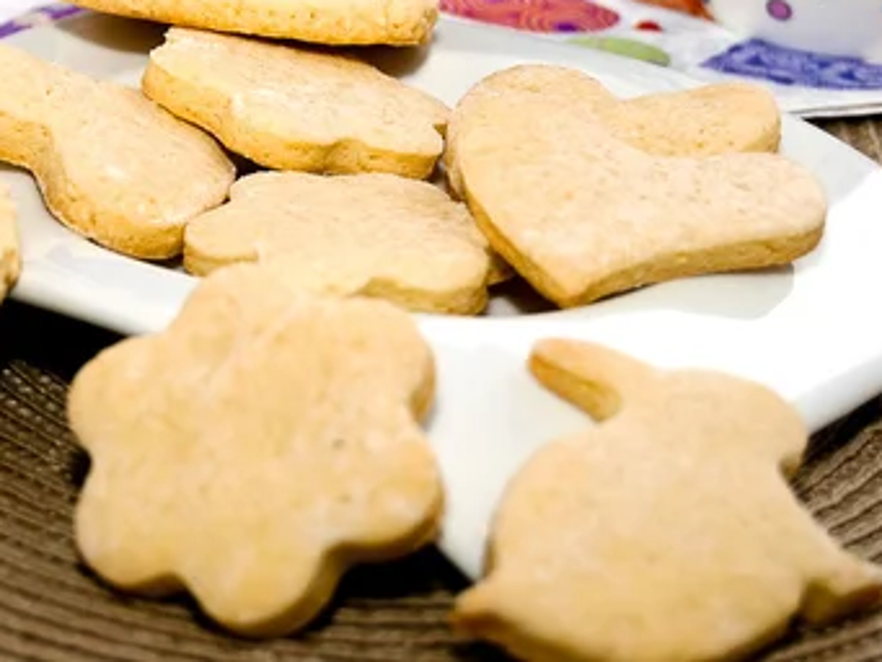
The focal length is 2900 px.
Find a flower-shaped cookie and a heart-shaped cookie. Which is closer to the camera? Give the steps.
Flower-shaped cookie: at (257, 451), depth ≈ 37.4 cm
Heart-shaped cookie: at (622, 200), depth ≈ 41.2 cm
Compare the depths: 37.4 < 41.2
Closer: flower-shaped cookie
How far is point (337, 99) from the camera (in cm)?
44.6
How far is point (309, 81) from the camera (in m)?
0.449
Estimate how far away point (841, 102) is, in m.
0.511
